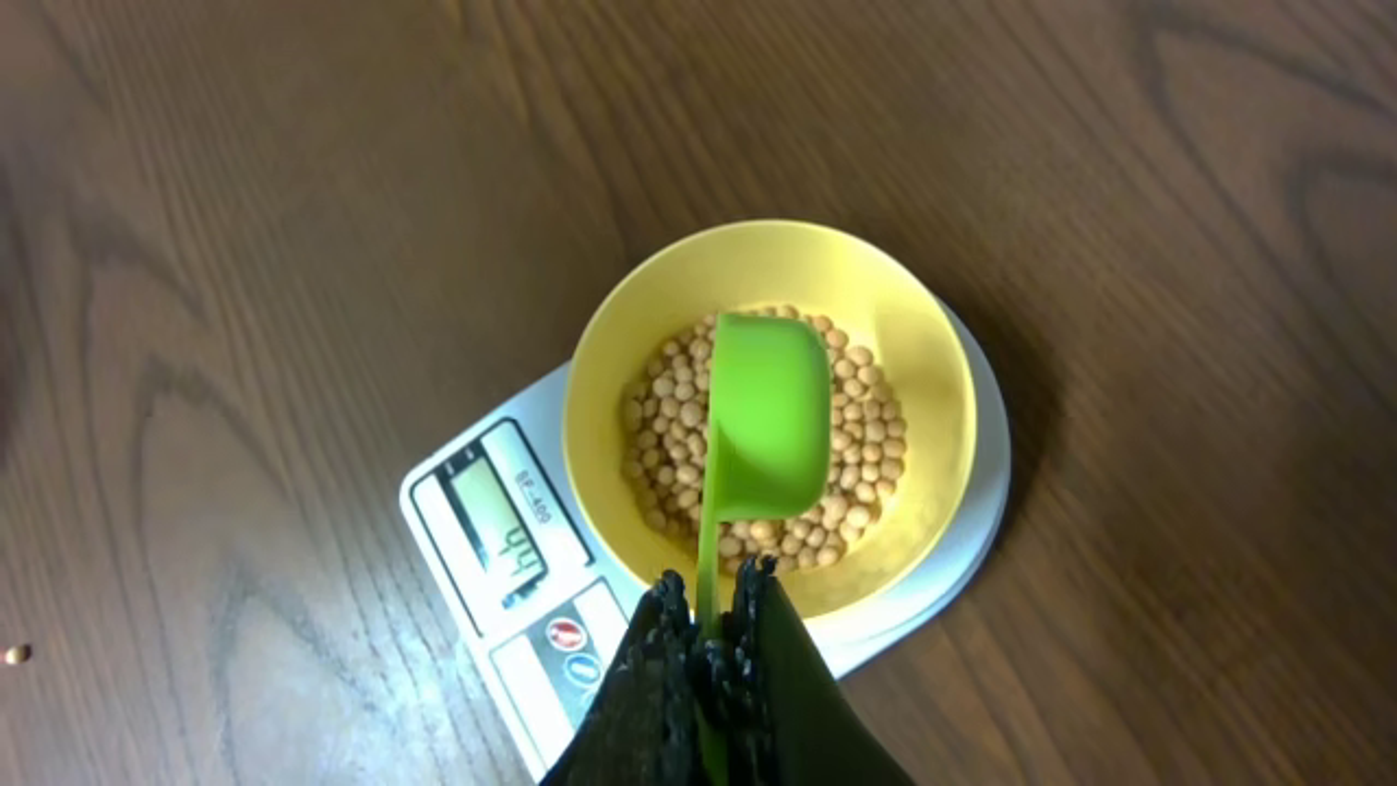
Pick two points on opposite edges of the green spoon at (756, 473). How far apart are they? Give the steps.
Actual size ≈ 2.2 cm
Edges: (705, 470), (825, 478)
Size in pixels = √((825 - 705)² + (478 - 470)²) = 120 px
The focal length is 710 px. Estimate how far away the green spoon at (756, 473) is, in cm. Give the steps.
Depth = focal length · actual size / size in pixels = 710 · 2.2 / 120 = 13.0 cm
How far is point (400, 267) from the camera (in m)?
0.327
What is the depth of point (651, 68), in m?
0.333
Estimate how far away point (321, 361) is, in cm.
32.2
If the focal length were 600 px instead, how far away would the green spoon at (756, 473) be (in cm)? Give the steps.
Depth = focal length · actual size / size in pixels = 600 · 2.2 / 120 = 11.0 cm
